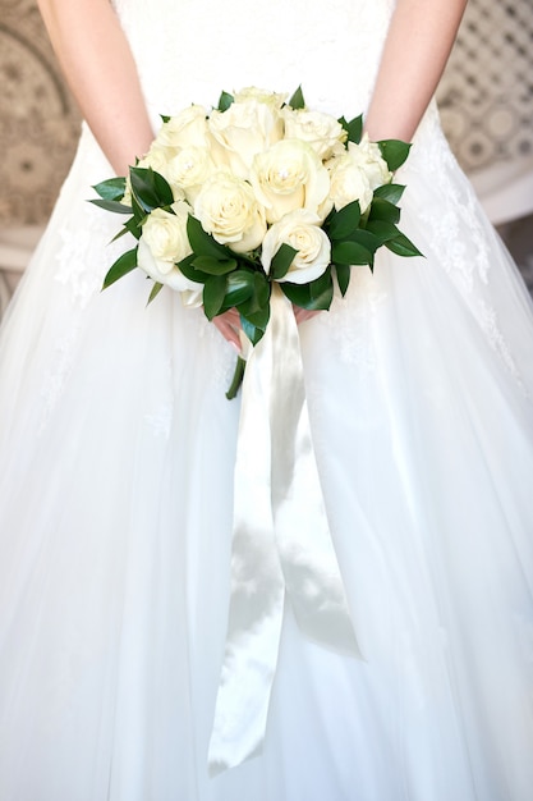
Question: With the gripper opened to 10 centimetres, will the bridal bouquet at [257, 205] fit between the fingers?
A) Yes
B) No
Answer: B

